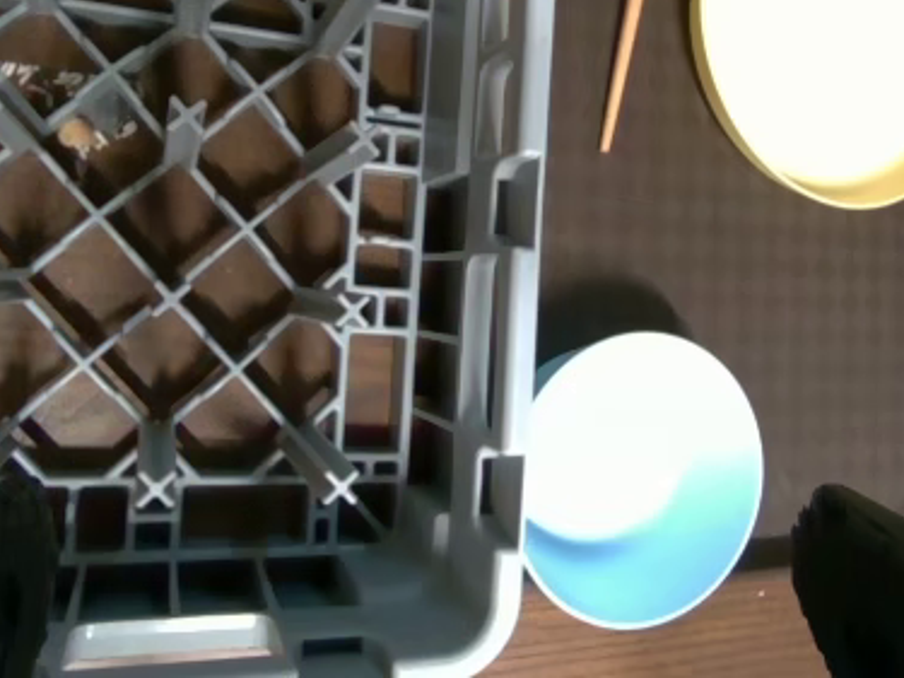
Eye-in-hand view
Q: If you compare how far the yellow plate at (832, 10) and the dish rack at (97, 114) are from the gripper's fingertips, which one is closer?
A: dish rack
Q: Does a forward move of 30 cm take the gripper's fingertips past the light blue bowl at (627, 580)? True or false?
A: True
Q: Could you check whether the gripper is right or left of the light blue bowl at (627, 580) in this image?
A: left
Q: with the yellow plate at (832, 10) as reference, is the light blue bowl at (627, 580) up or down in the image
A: down
